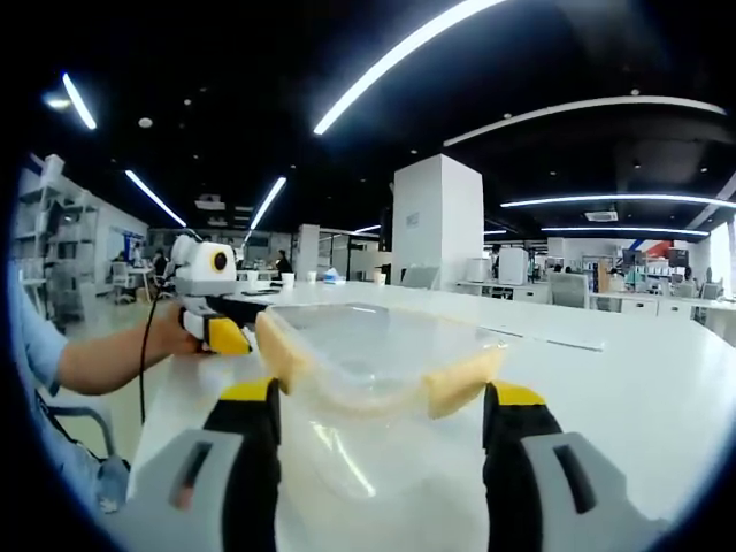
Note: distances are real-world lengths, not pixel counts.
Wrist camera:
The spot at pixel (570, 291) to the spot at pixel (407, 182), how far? about 2.86 m
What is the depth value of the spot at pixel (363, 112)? about 2.51 m
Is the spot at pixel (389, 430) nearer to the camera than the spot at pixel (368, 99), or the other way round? the spot at pixel (389, 430)
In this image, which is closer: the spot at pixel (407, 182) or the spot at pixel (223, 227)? the spot at pixel (407, 182)
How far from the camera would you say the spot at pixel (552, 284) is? about 1.80 m
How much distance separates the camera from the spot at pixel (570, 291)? about 1.61 m
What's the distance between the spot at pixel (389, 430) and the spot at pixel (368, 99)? about 3.08 m
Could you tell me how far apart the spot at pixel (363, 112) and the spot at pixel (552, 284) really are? about 2.87 m
